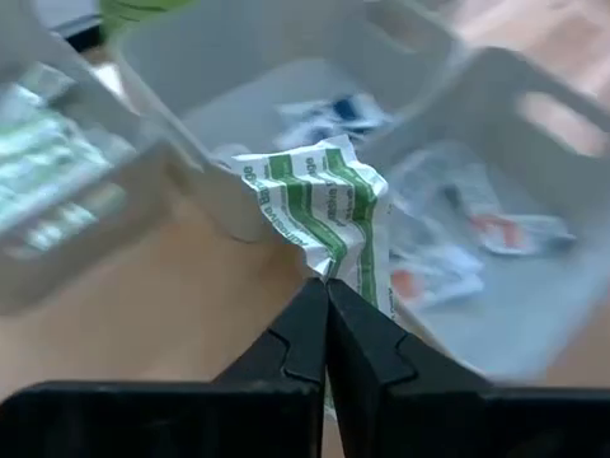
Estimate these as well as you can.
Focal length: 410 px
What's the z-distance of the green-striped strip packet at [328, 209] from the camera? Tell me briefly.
Maybe 13.2 cm.
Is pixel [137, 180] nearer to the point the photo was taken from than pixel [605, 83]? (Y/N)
Y.
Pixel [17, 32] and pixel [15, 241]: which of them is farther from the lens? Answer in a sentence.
Pixel [17, 32] is further away.
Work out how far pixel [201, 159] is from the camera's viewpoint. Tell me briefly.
Looks like 20.8 cm.
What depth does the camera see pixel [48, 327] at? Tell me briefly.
Somewhere near 22.4 cm.
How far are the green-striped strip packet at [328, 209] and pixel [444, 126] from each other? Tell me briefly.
Best guess: 22.6 cm.
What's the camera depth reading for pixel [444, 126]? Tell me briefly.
32.2 cm from the camera.
